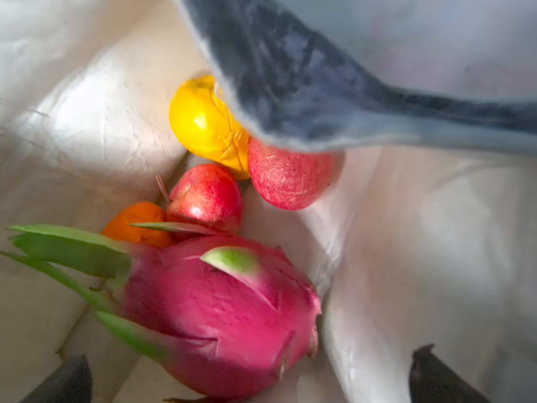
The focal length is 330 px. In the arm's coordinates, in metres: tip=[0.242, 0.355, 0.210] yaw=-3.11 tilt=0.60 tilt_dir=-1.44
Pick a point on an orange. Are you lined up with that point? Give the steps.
Orange: at (134, 215)
Spot straight below the gripper: (248, 310)
Error right in the picture ≈ -0.081 m
Error up in the picture ≈ 0.046 m
Picture right, in the arm's axes = (cos(yaw), sin(yaw)) = (cos(-3.11), sin(-3.11)) = (-1.000, -0.032)
Picture up, in the arm's axes = (-sin(yaw), cos(yaw)) = (0.032, -1.000)
Move = error right × picture right + error up × picture up = -0.081 × (-1.000, -0.032) + 0.046 × (0.032, -1.000) = (0.082, -0.043) m
Goal = tip + move = (0.242, 0.355) + (0.082, -0.043) = (0.324, 0.312) m
Length of the move = √(0.082² + (-0.043)²) = 0.093 m
Lined up (within 0.02 m)? 0.093 ≥ 0.02, so no
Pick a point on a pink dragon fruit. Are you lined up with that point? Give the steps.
Pink dragon fruit: at (213, 322)
Spot straight below the gripper: (248, 310)
Error right in the picture ≈ -0.016 m
Error up in the picture ≈ -0.004 m
Picture right, in the arm's axes = (cos(yaw), sin(yaw)) = (cos(-3.11), sin(-3.11)) = (-1.000, -0.032)
Picture up, in the arm's axes = (-sin(yaw), cos(yaw)) = (0.032, -1.000)
Move = error right × picture right + error up × picture up = -0.016 × (-1.000, -0.032) + (-0.004) × (0.032, -1.000) = (0.016, 0.005) m
Goal = tip + move = (0.242, 0.355) + (0.016, 0.005) = (0.258, 0.360) m
Length of the move = √(0.016² + 0.005²) = 0.017 m
Lined up (within 0.02 m)? 0.017 < 0.02, so yes
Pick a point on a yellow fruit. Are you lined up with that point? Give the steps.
Yellow fruit: at (204, 126)
Spot straight below the gripper: (248, 310)
Error right in the picture ≈ -0.030 m
Error up in the picture ≈ 0.100 m
Picture right, in the arm's axes = (cos(yaw), sin(yaw)) = (cos(-3.11), sin(-3.11)) = (-1.000, -0.032)
Picture up, in the arm's axes = (-sin(yaw), cos(yaw)) = (0.032, -1.000)
Move = error right × picture right + error up × picture up = -0.030 × (-1.000, -0.032) + 0.100 × (0.032, -1.000) = (0.033, -0.099) m
Goal = tip + move = (0.242, 0.355) + (0.033, -0.099) = (0.275, 0.256) m
Length of the move = √(0.033² + (-0.099)²) = 0.104 m
Lined up (within 0.02 m)? 0.104 ≥ 0.02, so no
